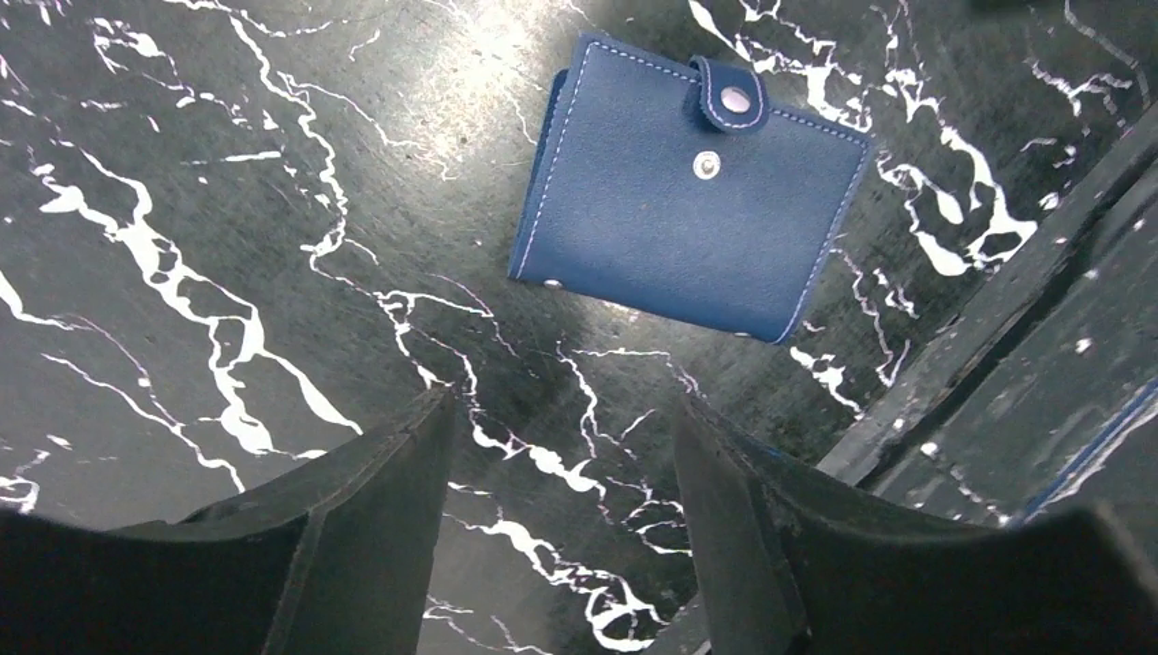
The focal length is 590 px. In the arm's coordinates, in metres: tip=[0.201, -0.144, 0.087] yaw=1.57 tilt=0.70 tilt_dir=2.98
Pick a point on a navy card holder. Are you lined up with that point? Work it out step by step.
Navy card holder: pixel (688, 194)
Where the gripper would land if lowered vertically: (536, 343)
Error right in the image ≈ 0.049 m
Error up in the image ≈ 0.054 m
Image right, in the arm's axes = (cos(yaw), sin(yaw)) = (cos(1.57), sin(1.57)) = (0.001, 1.000)
Image up, in the arm's axes = (-sin(yaw), cos(yaw)) = (-1.000, 0.001)
Move = error right × image right + error up × image up = 0.049 × (0.001, 1.000) + 0.054 × (-1.000, 0.001) = (-0.054, 0.049) m
New position = tip + move = (0.201, -0.144) + (-0.054, 0.049) = (0.147, -0.095) m
Length of the move = √((-0.054)² + 0.049²) = 0.073 m
Lined up (within 0.02 m)? 0.073 ≥ 0.02, so no
